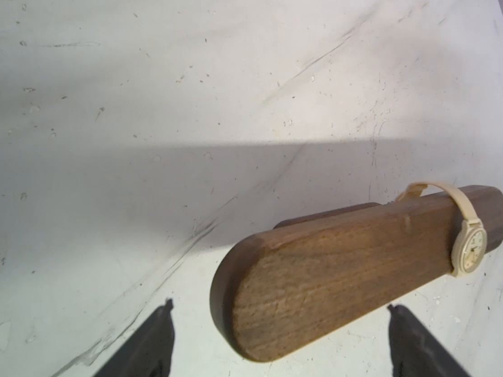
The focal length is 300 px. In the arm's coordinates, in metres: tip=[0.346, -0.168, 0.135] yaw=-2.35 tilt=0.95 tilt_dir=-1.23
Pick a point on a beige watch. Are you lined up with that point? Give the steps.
Beige watch: pixel (471, 242)
Where the gripper would land if it went straight down: (244, 312)
Offset right in the picture ~ 0.160 m
Offset up in the picture ~ 0.030 m
Picture right, in the arm's axes = (cos(yaw), sin(yaw)) = (cos(-2.35), sin(-2.35)) = (-0.703, -0.711)
Picture up, in the arm's axes = (-sin(yaw), cos(yaw)) = (0.711, -0.703)
Move = offset right * picture right + offset up * picture up = 0.160 * (-0.703, -0.711) + 0.030 * (0.711, -0.703) = (-0.091, -0.135) m
New position = tip + move = (0.346, -0.168) + (-0.091, -0.135) = (0.255, -0.303) m
Distance to move = sqrt((-0.091)**2 + (-0.135)**2) = 0.163 m
Lined up (within 0.02 m)? 0.163 >= 0.02, so no
